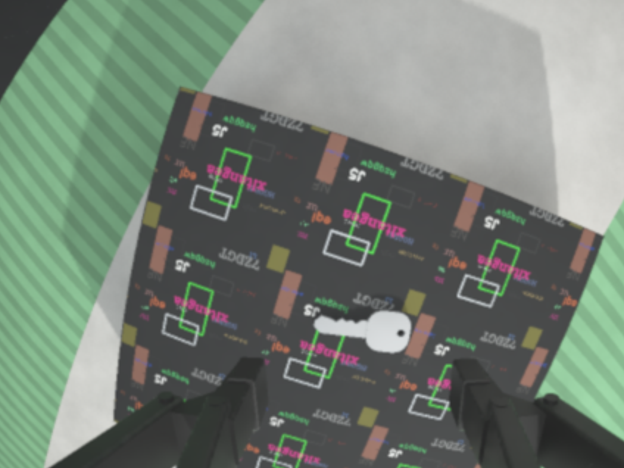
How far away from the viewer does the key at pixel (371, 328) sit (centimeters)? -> It's roughly 19.3 cm from the lens.
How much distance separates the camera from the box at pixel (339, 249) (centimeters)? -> Roughly 19.2 cm from the viewpoint.
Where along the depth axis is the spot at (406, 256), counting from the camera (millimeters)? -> I'd say 190 mm.
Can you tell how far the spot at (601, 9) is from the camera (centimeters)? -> 20.8 cm, roughly.
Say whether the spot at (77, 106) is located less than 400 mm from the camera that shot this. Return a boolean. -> true
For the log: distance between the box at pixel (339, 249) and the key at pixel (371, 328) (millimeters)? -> I get 40 mm.
